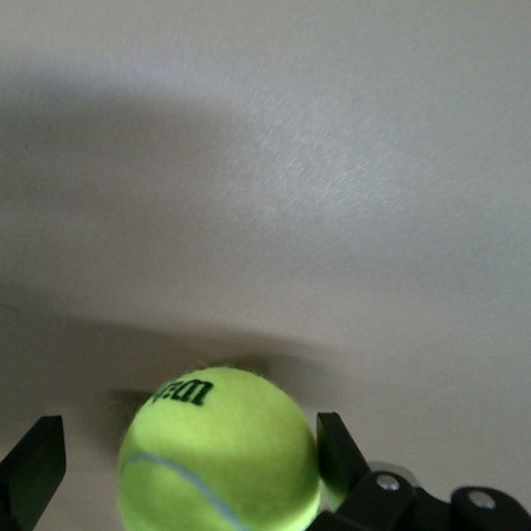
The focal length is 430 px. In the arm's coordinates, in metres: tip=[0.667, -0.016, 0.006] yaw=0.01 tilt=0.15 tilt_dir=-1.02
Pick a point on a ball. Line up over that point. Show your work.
Ball: pixel (219, 451)
Going straight down, the gripper lands at: (191, 423)
Offset right in the picture ~ 0.008 m
Offset up in the picture ~ 0.015 m, after correcting for the viewing angle (in raw pixels, the point is below the landing spot)
Picture right, in the arm's axes = (cos(yaw), sin(yaw)) = (cos(0.01), sin(0.01)) = (1.000, 0.010)
Picture up, in the arm's axes = (-sin(yaw), cos(yaw)) = (-0.010, 1.000)
Move = offset right * picture right + offset up * picture up = 0.008 * (1.000, 0.010) + 0.015 * (-0.010, 1.000) = (0.008, 0.015) m
New position = tip + move = (0.667, -0.016) + (0.008, 0.015) = (0.675, -0.001) m
Length of the move = sqrt(0.008**2 + 0.015**2) = 0.017 m
Lined up before moving (within 0.02 m)? 0.017 < 0.02, so yes
